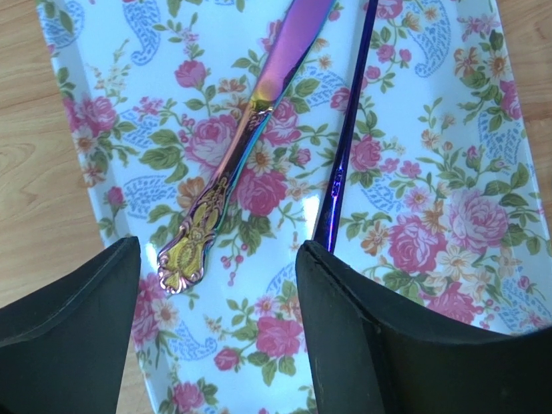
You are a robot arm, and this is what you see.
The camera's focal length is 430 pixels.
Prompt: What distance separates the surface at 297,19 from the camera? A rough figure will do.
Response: 22 cm

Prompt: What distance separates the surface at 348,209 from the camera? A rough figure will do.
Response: 24 cm

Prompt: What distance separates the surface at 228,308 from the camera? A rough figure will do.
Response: 24 cm

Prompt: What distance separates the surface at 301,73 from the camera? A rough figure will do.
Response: 23 cm

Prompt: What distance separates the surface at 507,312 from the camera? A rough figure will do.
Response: 25 cm

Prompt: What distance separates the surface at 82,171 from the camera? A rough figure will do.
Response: 21 cm

